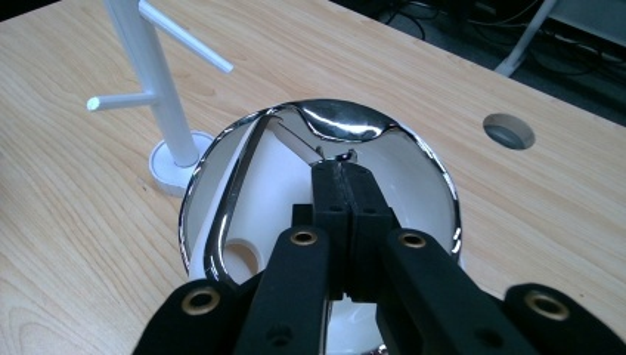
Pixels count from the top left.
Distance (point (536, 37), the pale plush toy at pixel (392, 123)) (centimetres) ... Not visible
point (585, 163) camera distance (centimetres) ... 29.6
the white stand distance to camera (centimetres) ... 19.9
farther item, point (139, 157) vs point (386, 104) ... point (386, 104)
